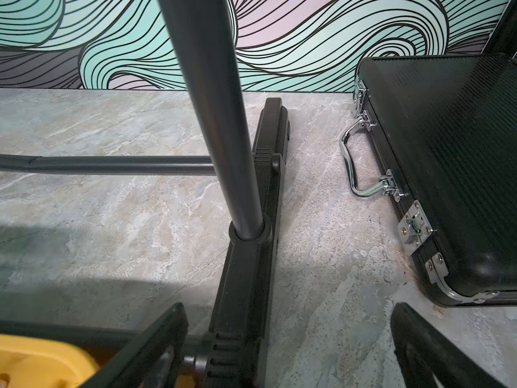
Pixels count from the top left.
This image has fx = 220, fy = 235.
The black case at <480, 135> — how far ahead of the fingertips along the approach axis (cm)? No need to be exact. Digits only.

15

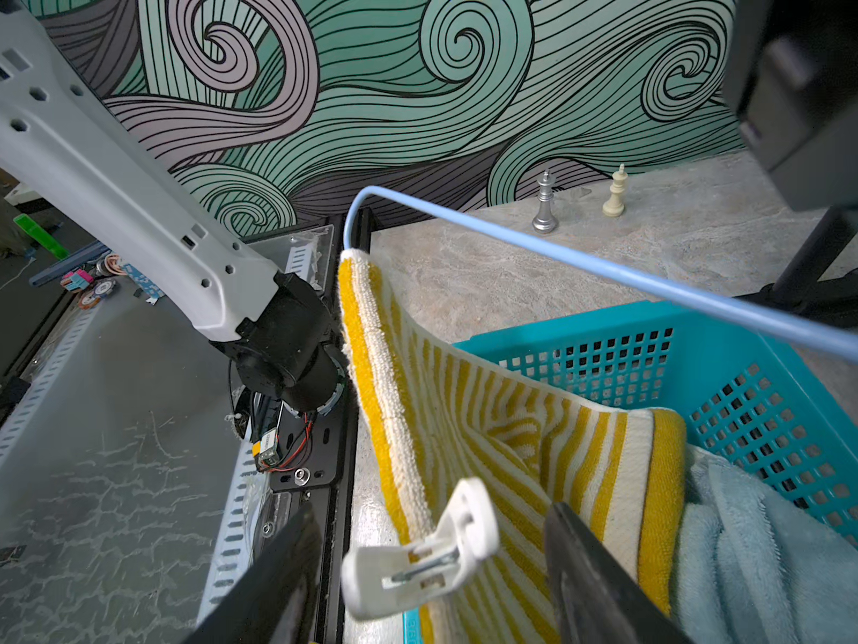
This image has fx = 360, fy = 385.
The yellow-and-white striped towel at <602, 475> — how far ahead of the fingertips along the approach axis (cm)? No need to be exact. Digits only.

11

